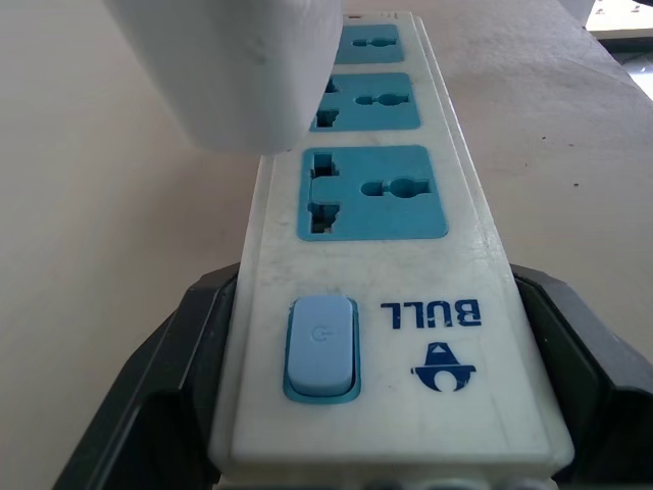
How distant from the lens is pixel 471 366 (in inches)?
2.68

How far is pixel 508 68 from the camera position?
20.4 cm

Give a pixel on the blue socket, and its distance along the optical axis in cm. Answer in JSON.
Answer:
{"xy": [372, 191], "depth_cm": 9.9}

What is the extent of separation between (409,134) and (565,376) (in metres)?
0.070

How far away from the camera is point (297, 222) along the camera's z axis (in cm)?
8.9

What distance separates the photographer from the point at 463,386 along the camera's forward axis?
0.066 m

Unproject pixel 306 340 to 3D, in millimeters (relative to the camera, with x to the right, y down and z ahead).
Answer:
(-3, 16, 69)

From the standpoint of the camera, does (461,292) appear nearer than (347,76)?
Yes

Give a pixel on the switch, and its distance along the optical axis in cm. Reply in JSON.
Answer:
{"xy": [321, 348], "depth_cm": 6.8}

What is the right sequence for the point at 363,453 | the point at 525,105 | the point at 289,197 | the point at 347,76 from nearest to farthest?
the point at 363,453 < the point at 289,197 < the point at 347,76 < the point at 525,105

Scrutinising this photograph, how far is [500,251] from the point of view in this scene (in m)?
0.084

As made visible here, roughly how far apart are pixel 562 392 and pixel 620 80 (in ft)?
0.638

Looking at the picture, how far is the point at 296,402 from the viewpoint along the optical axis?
0.065m

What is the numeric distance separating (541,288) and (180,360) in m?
0.065

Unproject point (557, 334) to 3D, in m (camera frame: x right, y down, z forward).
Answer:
(0.039, 0.015, 0.067)

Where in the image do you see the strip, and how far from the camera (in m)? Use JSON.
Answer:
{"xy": [372, 254], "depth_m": 0.083}

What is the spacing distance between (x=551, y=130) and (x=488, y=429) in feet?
0.495

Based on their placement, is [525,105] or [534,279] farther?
[525,105]

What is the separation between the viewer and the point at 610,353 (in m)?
0.061

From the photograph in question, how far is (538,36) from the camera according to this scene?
8.76 inches
